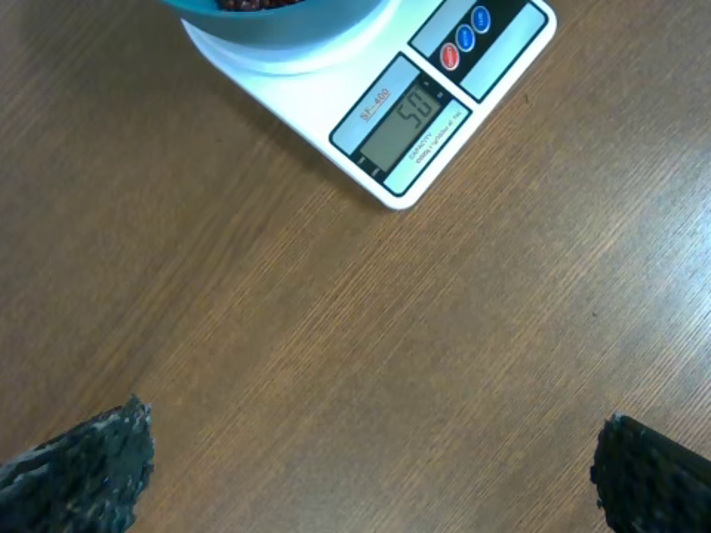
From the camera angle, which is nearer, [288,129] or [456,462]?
[456,462]

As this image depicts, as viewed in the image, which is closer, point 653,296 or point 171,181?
point 653,296

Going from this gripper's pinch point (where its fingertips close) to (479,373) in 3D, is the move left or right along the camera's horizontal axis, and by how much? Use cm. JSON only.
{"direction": "right", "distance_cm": 6.9}

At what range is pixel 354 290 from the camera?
29.5 cm

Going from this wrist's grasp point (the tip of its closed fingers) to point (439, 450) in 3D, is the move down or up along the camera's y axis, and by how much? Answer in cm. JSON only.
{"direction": "down", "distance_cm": 7.5}

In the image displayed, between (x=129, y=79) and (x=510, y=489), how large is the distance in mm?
354

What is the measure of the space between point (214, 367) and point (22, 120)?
21.3 centimetres

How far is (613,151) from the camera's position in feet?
0.929

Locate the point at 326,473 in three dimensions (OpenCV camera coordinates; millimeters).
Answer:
(-17, 123, 288)

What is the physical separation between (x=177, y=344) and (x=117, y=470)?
9.14 inches

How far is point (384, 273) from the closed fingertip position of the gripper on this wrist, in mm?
201

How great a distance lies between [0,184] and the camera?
33.1cm

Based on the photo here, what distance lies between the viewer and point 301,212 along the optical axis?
0.303 meters

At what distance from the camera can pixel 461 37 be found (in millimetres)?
281

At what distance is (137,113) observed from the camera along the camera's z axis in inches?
12.73

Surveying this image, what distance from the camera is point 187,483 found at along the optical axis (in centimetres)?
29.7

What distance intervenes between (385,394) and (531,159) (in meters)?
0.168

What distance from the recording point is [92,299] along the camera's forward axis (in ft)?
1.035

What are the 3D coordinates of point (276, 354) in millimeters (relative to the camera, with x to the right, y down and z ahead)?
(-48, 54, 298)

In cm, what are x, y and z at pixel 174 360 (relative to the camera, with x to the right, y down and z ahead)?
(-11.3, 5.9, 30.5)

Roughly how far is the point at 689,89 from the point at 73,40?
1.317 ft

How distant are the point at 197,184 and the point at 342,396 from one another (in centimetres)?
16.2

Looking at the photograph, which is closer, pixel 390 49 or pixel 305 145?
pixel 390 49

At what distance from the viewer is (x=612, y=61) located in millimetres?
288

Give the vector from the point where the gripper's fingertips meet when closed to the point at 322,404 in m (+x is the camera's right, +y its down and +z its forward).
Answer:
(-0.024, 0.050, 0.196)
